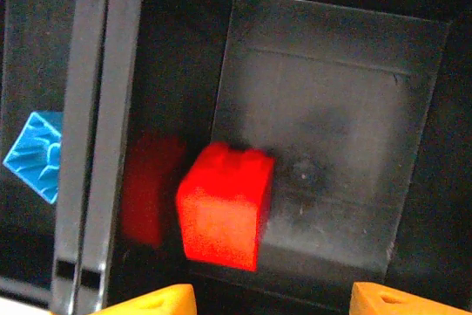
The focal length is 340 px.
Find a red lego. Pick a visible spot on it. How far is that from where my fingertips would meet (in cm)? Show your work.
Where the fingertips would meet: pixel (271, 303), depth ≈ 9.3 cm
Red lego: pixel (222, 199), depth ≈ 13.3 cm
Forward = object depth − fingertip depth = 13.3 − 9.3 = 4.0 cm
Right of the fingertips ≈ -1.8 cm
Down from the fingertips ≈ -2.5 cm
Distance = √(forward² + right² + down²) = √(4.0² + (-1.8)² + (-2.5)²) = 5.0 cm
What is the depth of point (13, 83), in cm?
18.3
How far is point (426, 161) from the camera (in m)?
0.143
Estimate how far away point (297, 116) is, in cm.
16.2
